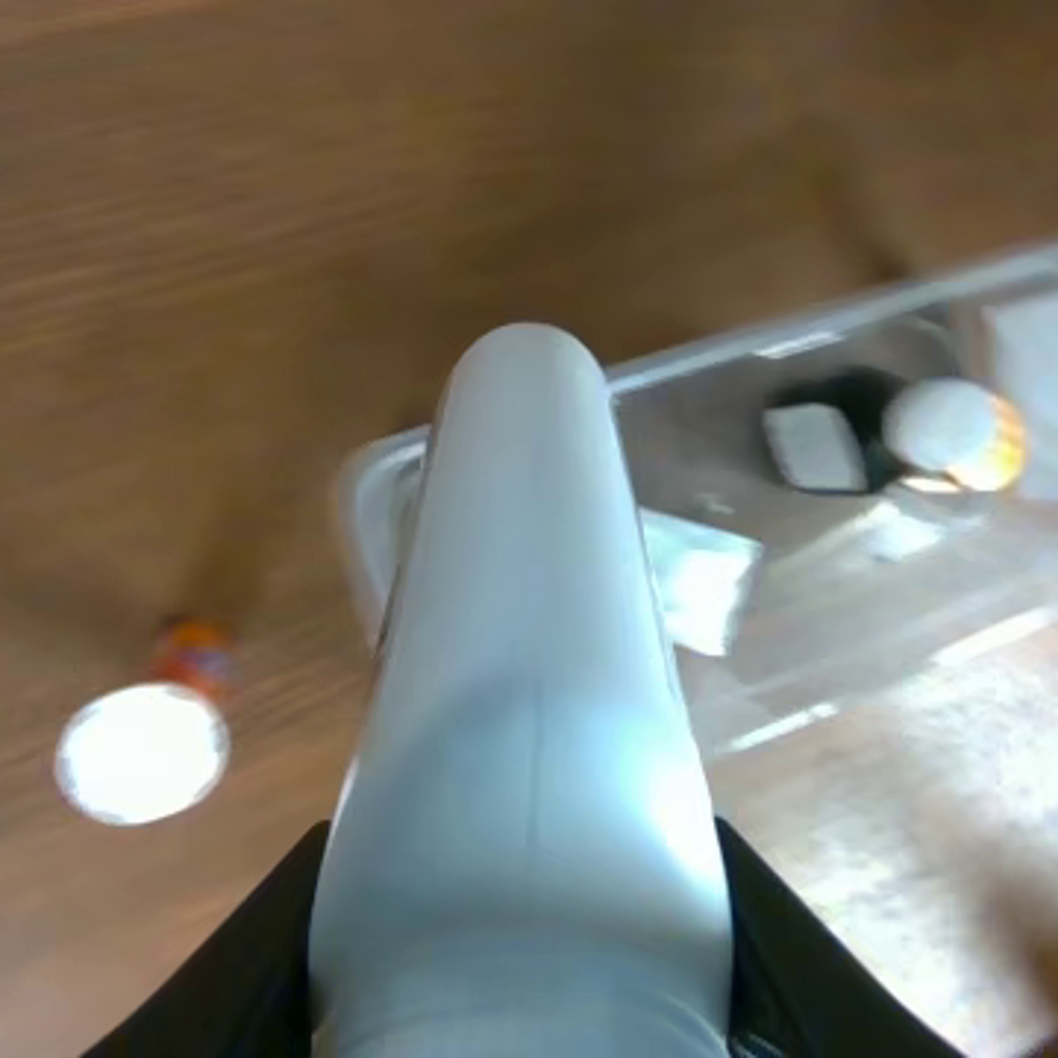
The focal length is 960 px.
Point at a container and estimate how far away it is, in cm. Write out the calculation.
Pixel: (909, 577)
Opposite edges: (876, 293), (976, 649)
Size in pixels = √((976 - 876)² + (649 - 293)²) = 370 px
Actual size ≈ 17.9 cm
Distance from the camera = focal length · actual size / size in pixels = 960 · 17.9 / 370 = 46.4 cm
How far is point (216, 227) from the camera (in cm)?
36.5
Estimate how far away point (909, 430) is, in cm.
32.5
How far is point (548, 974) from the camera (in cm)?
6.8
